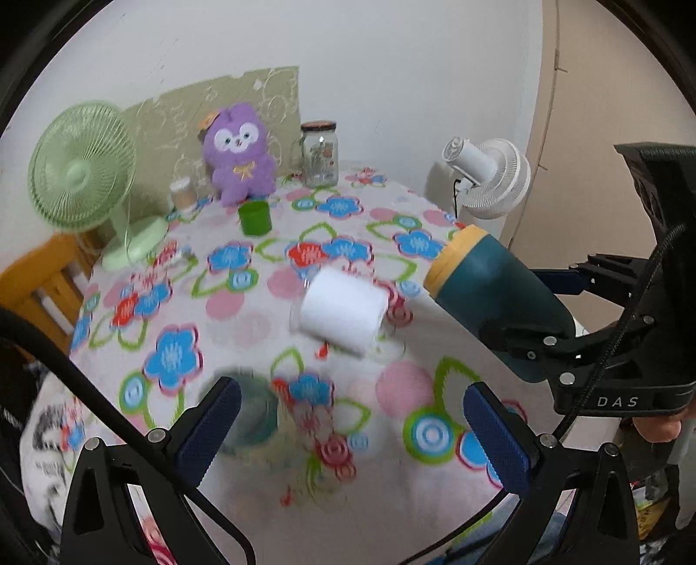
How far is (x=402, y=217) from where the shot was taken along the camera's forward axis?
17.58 inches

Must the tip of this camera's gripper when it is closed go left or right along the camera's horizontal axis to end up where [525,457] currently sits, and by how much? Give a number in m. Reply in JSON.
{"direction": "right", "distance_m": 0.053}

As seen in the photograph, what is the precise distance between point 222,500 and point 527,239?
4.846 feet

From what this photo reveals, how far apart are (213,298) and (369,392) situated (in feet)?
0.75

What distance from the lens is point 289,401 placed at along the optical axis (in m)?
0.23

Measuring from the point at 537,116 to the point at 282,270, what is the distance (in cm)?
127.2

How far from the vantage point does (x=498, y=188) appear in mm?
644

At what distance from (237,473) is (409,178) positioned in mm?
887

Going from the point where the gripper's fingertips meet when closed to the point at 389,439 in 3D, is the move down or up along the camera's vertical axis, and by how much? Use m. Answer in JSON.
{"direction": "down", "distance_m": 0.081}

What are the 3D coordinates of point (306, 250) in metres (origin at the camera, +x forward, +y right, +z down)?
(0.378, -0.064, -0.076)

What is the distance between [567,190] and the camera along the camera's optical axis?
795 millimetres

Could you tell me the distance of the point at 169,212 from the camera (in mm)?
502

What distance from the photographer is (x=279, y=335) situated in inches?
10.89

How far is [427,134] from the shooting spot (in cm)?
71.0

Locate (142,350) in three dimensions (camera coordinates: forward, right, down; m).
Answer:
(0.254, -0.259, 0.059)

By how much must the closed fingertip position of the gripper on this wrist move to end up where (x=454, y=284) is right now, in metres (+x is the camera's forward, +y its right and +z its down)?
(0.026, 0.065, -0.046)

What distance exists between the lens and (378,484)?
0.18 metres

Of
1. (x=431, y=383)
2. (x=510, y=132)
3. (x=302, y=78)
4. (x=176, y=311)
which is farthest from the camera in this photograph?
(x=510, y=132)

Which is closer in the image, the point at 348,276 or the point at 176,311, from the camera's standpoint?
the point at 348,276

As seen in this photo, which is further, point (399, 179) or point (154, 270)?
point (399, 179)

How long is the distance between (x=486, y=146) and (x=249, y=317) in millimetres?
868

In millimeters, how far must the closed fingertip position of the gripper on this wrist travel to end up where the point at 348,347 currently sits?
111

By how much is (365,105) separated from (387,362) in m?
0.66

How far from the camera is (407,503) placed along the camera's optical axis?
163 millimetres

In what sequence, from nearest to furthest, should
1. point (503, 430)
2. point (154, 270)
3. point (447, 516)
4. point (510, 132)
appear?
point (503, 430)
point (447, 516)
point (154, 270)
point (510, 132)

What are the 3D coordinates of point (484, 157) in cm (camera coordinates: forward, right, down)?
(63.7, 40.0, -43.4)

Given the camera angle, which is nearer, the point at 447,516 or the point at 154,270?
the point at 447,516
